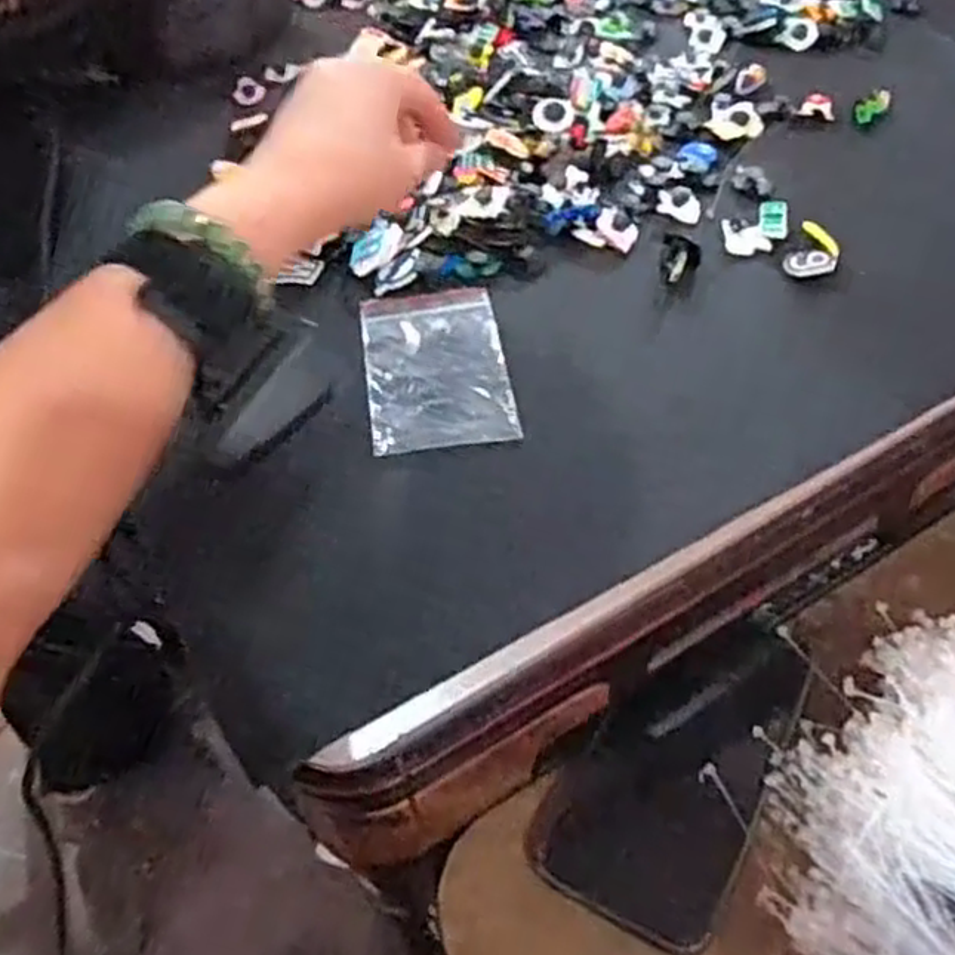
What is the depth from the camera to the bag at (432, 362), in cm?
50.3
